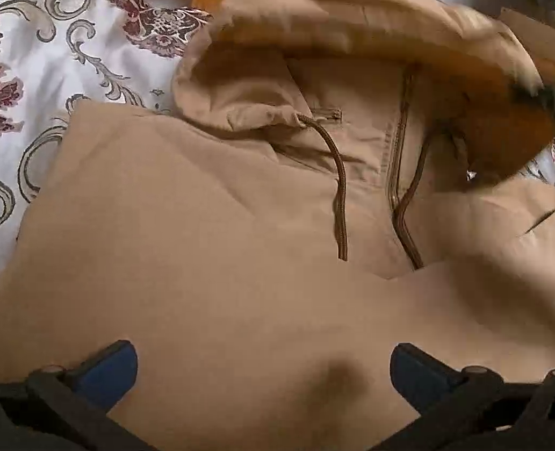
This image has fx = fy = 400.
How far is the drawcords at pixel [338, 195] from where the picture was taken? [mm]
Answer:
289 millimetres.
Of the tan hoodie at pixel [216, 253] and the point at [498, 17], which one is farther from the camera?
Answer:
The point at [498, 17].
does the point at [22, 285] exceed 80 millimetres in distance from the camera
Write 1 for yes and 0 for no.
Answer:
1
